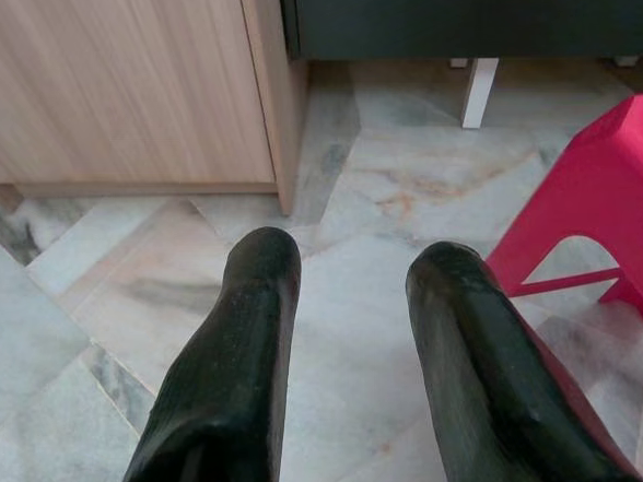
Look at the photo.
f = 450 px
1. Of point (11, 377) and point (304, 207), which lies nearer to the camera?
point (11, 377)
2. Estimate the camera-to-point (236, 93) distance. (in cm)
64.3 centimeters
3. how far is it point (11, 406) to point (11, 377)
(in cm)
4.8 centimeters
